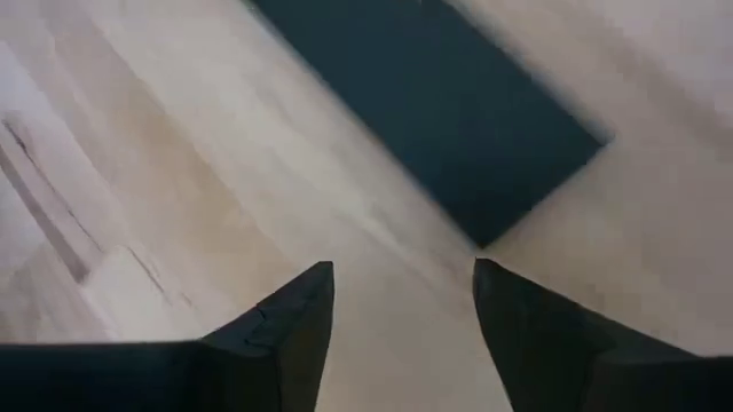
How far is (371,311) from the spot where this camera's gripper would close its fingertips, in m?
0.030

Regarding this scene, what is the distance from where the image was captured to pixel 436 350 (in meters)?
0.124

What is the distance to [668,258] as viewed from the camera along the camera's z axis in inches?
4.15

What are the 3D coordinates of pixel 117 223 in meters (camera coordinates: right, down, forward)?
(-0.114, 0.007, 0.166)

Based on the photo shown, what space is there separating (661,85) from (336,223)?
4.30 inches

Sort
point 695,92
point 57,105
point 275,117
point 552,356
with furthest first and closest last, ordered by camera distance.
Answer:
point 57,105, point 275,117, point 695,92, point 552,356

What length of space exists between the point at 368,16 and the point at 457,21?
0.104 ft

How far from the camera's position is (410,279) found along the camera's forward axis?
12.7 centimetres

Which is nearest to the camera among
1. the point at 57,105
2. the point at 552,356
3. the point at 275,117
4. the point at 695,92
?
the point at 552,356

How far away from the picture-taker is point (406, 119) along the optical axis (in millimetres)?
127

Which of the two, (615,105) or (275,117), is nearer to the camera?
(615,105)

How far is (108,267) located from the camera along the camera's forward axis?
0.546ft

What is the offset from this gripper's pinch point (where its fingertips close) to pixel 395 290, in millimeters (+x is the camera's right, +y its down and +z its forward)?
(-1, 10, 19)

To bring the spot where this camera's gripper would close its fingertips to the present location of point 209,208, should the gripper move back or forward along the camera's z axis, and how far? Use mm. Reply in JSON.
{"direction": "forward", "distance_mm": 42}

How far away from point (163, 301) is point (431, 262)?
0.116 metres

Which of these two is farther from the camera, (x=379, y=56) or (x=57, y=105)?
(x=57, y=105)

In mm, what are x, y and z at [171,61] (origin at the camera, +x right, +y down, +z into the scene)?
(-86, -64, 159)

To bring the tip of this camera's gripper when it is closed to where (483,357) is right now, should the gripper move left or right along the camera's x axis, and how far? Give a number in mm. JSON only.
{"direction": "right", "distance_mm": 27}

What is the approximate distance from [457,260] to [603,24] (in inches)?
3.33

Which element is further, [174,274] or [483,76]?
[174,274]

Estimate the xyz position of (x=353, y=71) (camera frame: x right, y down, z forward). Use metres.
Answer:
(-0.006, -0.049, 0.133)

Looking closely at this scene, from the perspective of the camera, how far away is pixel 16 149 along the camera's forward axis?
7.27 inches

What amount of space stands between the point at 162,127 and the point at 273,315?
129 millimetres

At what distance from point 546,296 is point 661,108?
0.072 meters

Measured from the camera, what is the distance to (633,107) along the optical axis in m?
0.108

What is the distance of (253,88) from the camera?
0.146 meters

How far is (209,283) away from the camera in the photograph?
15.1 cm
